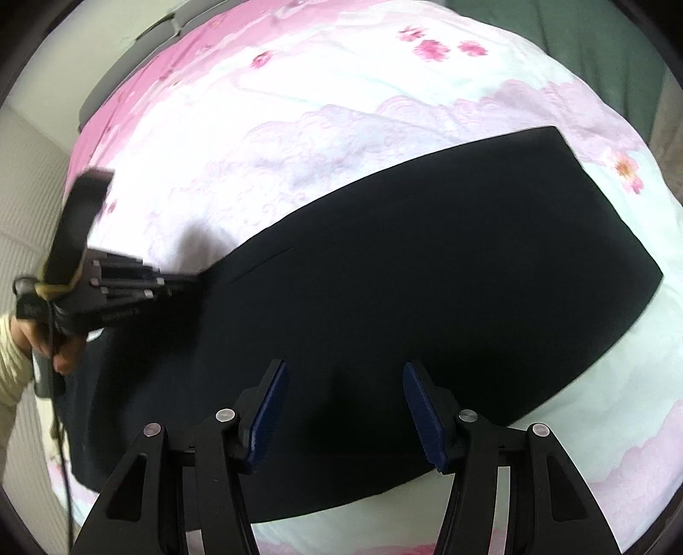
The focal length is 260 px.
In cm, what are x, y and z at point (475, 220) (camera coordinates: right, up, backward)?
(9.0, 4.9, -16.3)

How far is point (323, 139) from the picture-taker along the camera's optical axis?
0.213m

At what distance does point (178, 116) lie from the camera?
12.97 inches

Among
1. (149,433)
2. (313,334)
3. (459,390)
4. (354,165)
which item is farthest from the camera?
(354,165)

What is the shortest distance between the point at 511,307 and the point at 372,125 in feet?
0.633

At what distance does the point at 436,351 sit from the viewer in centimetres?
14.9

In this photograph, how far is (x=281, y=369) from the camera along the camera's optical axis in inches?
4.27

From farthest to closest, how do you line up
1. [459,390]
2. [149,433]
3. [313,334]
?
[313,334] → [459,390] → [149,433]

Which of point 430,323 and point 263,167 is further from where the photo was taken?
point 263,167

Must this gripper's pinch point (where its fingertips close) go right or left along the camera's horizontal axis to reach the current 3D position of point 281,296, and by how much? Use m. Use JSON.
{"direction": "left", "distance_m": 0.047}

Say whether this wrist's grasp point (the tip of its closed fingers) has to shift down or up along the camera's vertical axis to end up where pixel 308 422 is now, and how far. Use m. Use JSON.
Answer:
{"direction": "down", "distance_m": 0.049}

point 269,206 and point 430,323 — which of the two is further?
point 269,206

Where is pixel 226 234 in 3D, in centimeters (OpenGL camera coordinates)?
(-11.3, 5.4, -22.4)

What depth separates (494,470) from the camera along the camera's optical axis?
1.94 inches

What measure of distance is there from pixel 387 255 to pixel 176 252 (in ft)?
0.731

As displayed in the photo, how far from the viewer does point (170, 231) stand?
0.829ft

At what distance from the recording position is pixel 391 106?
209 millimetres

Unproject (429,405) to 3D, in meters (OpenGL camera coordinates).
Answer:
(0.029, -0.040, -0.083)

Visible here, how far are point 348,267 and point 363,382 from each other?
0.075 metres

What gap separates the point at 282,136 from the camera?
0.732 ft

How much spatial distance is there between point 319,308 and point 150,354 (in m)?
0.188

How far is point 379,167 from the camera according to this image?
0.656 ft

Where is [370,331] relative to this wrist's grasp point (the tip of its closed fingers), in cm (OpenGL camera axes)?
(1.4, 1.1, -3.3)

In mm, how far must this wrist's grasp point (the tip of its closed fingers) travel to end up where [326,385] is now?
40

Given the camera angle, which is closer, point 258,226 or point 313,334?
point 313,334

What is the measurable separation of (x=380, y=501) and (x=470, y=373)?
10.5 centimetres

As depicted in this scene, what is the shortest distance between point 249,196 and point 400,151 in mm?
145
